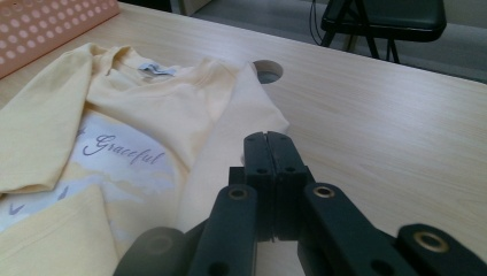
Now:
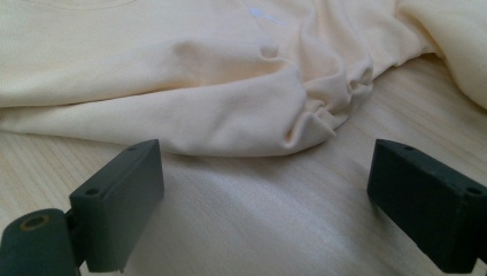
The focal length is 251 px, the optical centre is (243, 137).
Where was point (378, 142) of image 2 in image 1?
on the gripper
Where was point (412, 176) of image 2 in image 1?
on the gripper
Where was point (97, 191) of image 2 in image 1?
on the gripper
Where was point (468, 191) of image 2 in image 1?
on the gripper
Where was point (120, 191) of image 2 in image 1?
on the gripper
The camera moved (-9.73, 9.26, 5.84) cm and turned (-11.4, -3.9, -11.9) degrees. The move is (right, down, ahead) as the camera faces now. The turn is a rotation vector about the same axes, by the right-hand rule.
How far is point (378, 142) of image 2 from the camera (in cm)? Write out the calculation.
Same point in image 1: it moves with the camera, so can't triangulate
Depth by eye ≈ 8.3 cm
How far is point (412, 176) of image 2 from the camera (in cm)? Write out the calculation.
Same point in image 1: it moves with the camera, so can't triangulate
Depth by eye ≈ 7.0 cm
